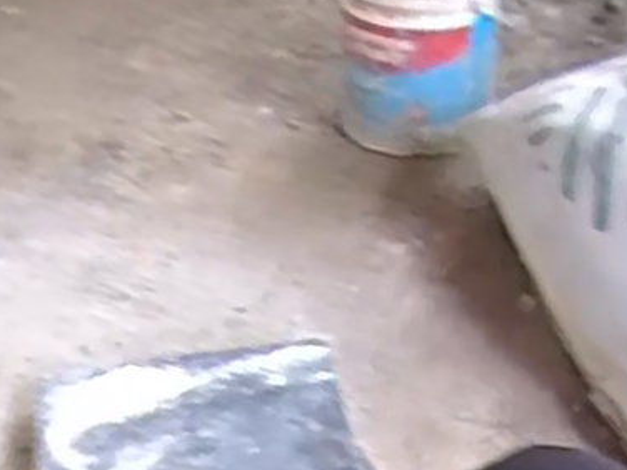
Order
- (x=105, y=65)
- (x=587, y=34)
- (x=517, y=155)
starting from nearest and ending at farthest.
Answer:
1. (x=517, y=155)
2. (x=105, y=65)
3. (x=587, y=34)

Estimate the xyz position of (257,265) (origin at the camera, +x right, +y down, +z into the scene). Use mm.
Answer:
(-53, 30, 1167)

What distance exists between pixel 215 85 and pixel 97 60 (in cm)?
16.9

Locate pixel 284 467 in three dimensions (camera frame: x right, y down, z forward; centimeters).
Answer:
(-2.2, 18.0, 93.8)

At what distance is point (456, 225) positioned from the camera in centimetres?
122.7

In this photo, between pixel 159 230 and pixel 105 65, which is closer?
pixel 159 230

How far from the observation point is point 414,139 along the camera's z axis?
4.319 ft

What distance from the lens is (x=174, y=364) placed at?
102.9 centimetres

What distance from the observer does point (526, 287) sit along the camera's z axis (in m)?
1.143

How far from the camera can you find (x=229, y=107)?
140.5 cm

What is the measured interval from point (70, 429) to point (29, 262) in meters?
0.271

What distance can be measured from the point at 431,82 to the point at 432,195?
13.8 centimetres

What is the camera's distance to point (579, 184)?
3.302 feet

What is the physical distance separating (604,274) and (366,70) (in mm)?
420

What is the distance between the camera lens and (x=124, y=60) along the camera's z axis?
1520 millimetres

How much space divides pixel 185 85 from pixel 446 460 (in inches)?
25.40

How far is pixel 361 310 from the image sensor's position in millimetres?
1120

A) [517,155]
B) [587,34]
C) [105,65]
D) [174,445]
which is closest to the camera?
[174,445]

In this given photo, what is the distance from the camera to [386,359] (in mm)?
1099

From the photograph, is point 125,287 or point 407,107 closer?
point 125,287

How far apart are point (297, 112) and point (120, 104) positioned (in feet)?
0.677

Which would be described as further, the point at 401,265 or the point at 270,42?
the point at 270,42

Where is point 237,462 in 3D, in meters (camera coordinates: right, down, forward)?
(-0.058, 0.176, 0.938)
